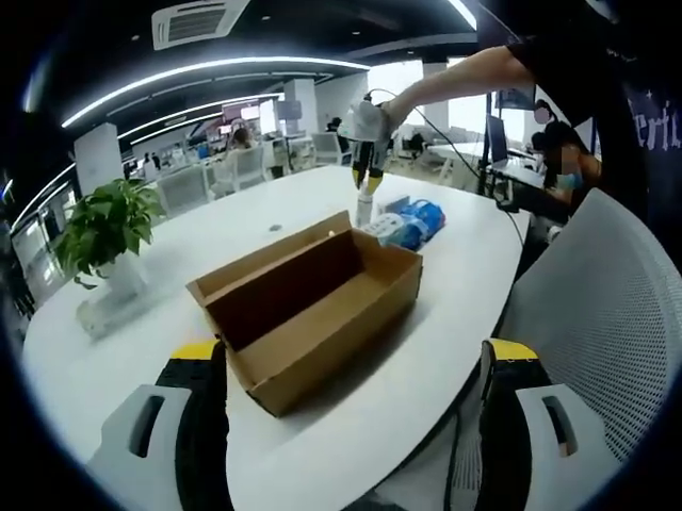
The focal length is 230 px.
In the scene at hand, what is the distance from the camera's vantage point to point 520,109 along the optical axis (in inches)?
44.85

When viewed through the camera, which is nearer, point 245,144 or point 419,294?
point 419,294

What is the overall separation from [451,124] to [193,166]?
15.948ft

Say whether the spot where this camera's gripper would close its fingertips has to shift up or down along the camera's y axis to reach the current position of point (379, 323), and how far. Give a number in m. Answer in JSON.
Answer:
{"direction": "down", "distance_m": 0.052}

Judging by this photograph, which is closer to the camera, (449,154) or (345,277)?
(345,277)

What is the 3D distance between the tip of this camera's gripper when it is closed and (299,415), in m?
0.19

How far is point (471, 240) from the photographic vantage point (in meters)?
0.53

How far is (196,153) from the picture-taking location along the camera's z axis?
4.24 meters

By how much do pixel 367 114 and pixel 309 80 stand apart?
22.860ft

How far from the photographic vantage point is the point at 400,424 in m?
0.20

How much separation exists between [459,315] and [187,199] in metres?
2.03

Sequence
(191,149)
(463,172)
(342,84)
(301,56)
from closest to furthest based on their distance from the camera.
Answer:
1. (463,172)
2. (301,56)
3. (191,149)
4. (342,84)

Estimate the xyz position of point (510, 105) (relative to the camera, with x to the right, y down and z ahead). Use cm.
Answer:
(127.7, -112.3, 118.8)

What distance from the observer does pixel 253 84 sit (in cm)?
488.9

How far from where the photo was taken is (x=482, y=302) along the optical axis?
0.35 m

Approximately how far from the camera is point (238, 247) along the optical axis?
0.56m

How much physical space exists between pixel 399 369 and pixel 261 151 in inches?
103.20

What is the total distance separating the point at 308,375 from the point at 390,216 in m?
0.37

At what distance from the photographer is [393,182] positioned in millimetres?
970

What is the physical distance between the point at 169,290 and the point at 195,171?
1.53 metres

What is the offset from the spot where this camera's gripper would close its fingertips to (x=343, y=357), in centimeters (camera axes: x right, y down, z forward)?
(-0.6, 8.5, 13.1)

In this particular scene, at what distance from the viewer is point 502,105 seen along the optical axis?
4.095 feet

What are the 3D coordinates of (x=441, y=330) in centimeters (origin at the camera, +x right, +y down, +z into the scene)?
(14.0, 12.9, 31.2)

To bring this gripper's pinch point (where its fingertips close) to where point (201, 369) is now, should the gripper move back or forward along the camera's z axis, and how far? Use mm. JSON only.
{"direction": "back", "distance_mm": 59}

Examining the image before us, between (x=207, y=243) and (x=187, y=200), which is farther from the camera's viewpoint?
(x=187, y=200)

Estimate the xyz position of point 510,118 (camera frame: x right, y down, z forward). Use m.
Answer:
(3.120, -2.495, 3.028)

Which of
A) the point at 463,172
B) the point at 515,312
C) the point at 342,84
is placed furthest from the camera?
the point at 342,84
